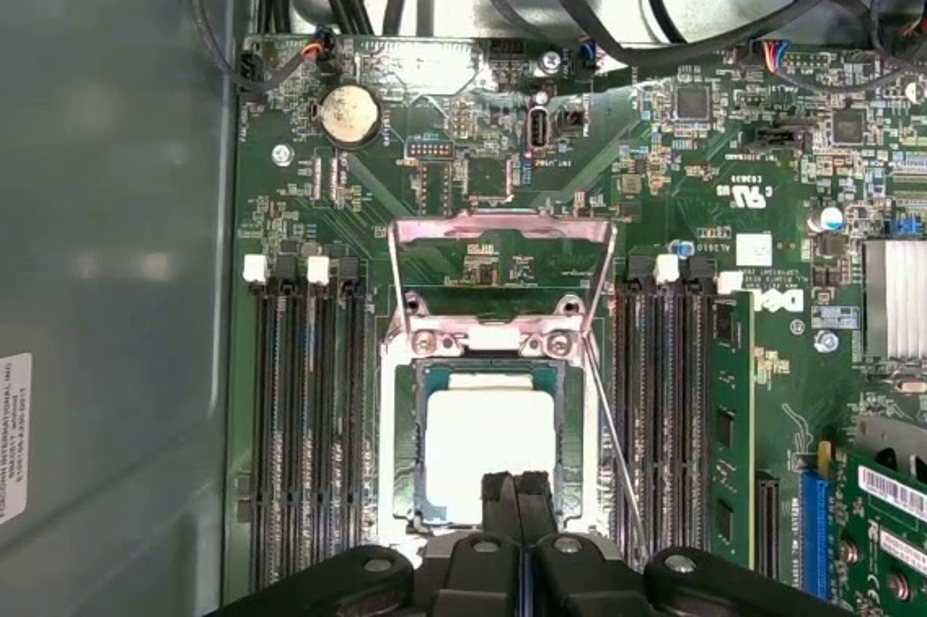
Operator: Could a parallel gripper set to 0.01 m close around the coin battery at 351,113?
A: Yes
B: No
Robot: B: No
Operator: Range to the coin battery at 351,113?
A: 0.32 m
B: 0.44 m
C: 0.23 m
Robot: C: 0.23 m
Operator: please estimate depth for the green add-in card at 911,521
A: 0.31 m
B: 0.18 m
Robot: B: 0.18 m
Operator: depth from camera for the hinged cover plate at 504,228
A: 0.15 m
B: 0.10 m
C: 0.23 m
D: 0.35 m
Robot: C: 0.23 m
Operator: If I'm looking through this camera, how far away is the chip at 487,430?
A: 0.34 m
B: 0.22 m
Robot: B: 0.22 m
